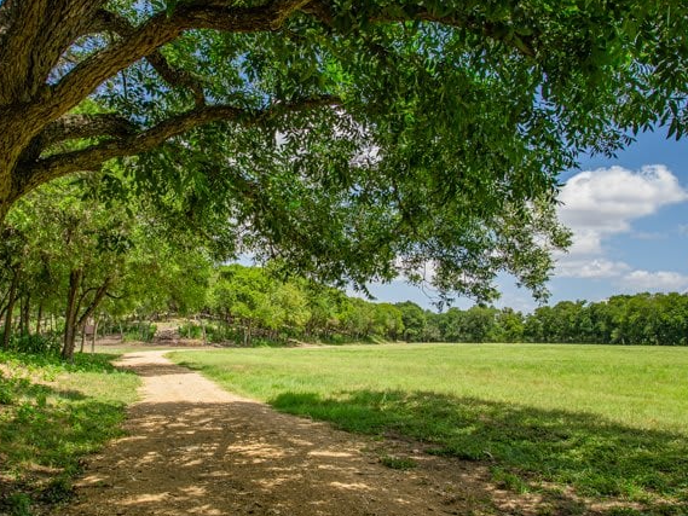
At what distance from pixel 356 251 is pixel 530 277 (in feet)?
23.9

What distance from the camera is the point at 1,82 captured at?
150 inches

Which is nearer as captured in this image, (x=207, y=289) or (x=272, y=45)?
(x=272, y=45)

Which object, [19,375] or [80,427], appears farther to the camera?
[19,375]

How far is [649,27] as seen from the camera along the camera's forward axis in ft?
14.5

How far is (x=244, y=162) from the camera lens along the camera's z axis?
7521 millimetres

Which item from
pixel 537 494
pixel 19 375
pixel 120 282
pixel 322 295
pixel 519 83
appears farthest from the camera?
pixel 120 282

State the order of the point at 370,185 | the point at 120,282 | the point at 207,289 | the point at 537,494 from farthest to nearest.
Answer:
1. the point at 207,289
2. the point at 120,282
3. the point at 370,185
4. the point at 537,494

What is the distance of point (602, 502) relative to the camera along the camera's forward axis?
22.2ft

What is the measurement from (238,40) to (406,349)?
62.7 meters

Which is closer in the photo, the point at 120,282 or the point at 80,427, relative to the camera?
the point at 80,427

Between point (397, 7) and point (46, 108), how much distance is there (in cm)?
286

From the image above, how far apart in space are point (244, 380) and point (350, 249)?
13832 millimetres

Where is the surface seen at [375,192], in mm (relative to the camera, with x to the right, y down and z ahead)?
(453, -1058, 8454)

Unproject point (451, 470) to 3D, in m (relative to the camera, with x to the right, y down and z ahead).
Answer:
(1.55, 3.18, 7.86)

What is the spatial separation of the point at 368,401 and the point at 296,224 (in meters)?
7.54

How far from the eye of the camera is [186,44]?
7.45 metres

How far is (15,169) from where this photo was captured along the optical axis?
4.33m

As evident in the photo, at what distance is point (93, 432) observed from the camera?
29.3ft

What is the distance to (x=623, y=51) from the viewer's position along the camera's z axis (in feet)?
16.1

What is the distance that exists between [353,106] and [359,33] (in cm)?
128

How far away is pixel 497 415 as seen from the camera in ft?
41.6

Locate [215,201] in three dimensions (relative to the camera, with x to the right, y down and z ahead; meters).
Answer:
(-1.69, -0.74, 6.46)
